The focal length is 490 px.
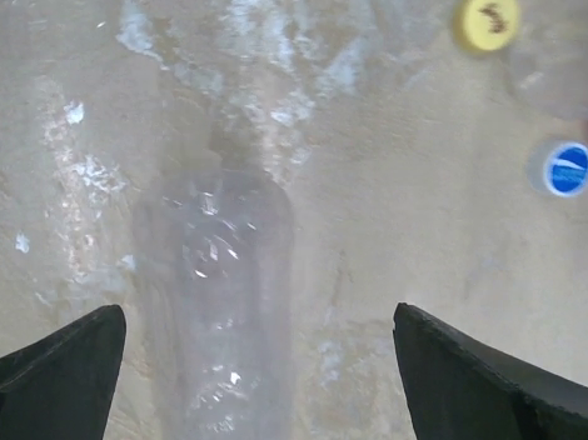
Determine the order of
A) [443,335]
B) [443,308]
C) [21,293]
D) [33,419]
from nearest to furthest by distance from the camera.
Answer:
[33,419] < [443,335] < [21,293] < [443,308]

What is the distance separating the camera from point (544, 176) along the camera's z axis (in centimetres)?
27.3

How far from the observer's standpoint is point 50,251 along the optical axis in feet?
0.786

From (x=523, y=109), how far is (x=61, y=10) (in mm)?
237

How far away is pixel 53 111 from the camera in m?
0.228

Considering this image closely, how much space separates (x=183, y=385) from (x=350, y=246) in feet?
0.401

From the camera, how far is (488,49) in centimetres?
25.5

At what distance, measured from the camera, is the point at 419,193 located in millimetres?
275

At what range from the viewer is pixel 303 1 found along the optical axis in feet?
0.795

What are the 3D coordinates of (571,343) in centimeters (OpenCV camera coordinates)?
(17.6, 7.9, 31.8)

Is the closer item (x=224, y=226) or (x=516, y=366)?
(x=516, y=366)

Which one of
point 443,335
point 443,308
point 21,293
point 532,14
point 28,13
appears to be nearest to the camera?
point 443,335

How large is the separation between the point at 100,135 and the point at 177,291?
3.46 inches

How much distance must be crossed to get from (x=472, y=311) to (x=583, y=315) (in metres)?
0.078

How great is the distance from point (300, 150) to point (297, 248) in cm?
5.2

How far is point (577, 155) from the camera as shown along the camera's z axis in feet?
0.897

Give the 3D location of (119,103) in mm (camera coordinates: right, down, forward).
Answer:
(-83, -55, 233)

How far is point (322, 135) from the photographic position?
0.844 ft

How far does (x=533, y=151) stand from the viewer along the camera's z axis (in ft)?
0.930

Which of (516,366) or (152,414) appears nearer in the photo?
(516,366)

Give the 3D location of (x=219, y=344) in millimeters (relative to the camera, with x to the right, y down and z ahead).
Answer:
(-42, 69, 268)

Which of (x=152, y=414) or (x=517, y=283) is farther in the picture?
(x=517, y=283)

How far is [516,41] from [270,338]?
202 millimetres
